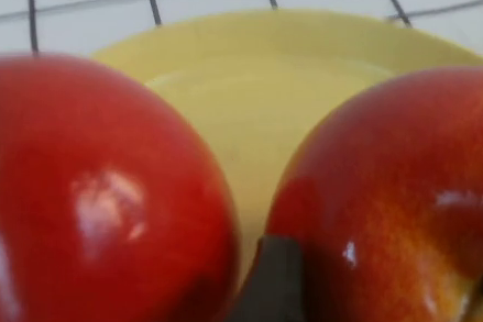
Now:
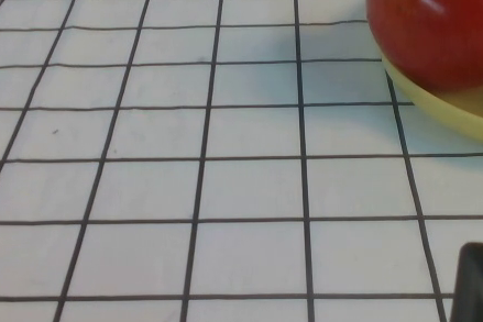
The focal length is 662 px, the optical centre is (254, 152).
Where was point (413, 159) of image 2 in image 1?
out of view
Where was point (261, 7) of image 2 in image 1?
out of view
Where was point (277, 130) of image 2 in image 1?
out of view
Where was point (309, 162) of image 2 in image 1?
out of view
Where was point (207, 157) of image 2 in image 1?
out of view
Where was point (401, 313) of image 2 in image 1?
out of view
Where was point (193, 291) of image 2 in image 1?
out of view
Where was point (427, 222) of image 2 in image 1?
out of view
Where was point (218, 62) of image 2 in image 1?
out of view
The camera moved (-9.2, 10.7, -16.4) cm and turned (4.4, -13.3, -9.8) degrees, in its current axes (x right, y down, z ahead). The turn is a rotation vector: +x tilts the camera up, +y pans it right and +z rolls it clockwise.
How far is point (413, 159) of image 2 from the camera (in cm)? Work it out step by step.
In image 1: out of view, so can't triangulate
Depth ≈ 30.8 cm
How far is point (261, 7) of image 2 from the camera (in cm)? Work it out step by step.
In image 1: out of view, so can't triangulate
Depth ≈ 42.2 cm
